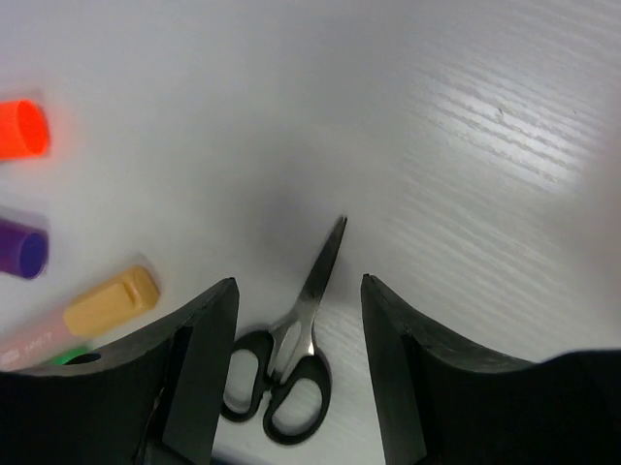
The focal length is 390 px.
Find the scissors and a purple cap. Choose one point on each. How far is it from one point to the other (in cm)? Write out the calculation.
Scissors: at (305, 363), depth ~ 18.2 cm
Purple cap: at (22, 242), depth ~ 18.6 cm
Difference across the image ~ 15.0 cm
Depth difference = 18.6 - 18.2 = 0.4 cm
Straight-line distance = sqrt(difference across the image**2 + depth difference**2) = sqrt(15.0**2 + 0.4**2) = 15.0 cm
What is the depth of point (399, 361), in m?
0.090
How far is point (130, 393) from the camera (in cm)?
6.4
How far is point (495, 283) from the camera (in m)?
0.160
